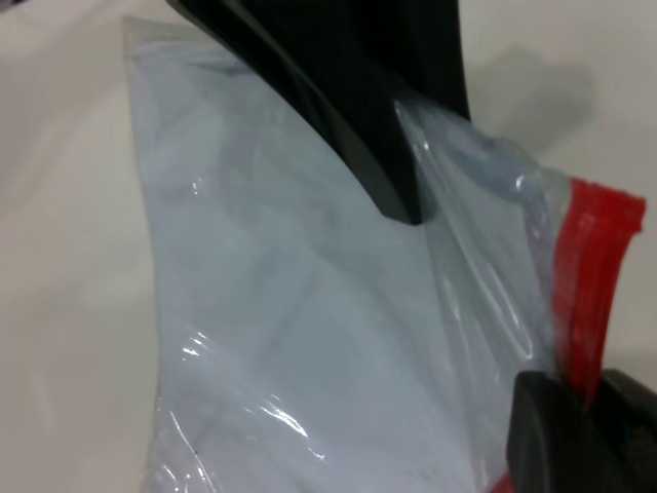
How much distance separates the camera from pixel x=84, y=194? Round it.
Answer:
Roughly 14 in.
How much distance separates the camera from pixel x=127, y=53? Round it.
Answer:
Roughly 14 in.
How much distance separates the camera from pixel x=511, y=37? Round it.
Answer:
Roughly 12 in.
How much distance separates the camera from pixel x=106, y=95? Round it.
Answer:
Roughly 14 in.
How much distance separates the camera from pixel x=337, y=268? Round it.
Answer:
Roughly 12 in.
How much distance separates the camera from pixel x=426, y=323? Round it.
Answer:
Roughly 11 in.
